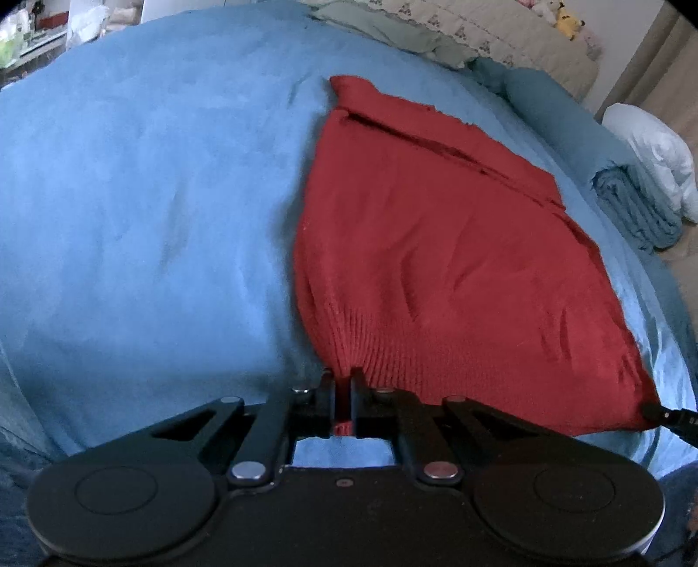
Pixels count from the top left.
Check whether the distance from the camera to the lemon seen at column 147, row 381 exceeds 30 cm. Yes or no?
not visible
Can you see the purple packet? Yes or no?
no
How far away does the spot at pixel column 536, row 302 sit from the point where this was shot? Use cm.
24.7
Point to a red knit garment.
column 436, row 244
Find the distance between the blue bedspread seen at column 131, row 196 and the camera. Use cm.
17.6
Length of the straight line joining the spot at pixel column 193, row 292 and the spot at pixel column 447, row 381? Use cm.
14.2
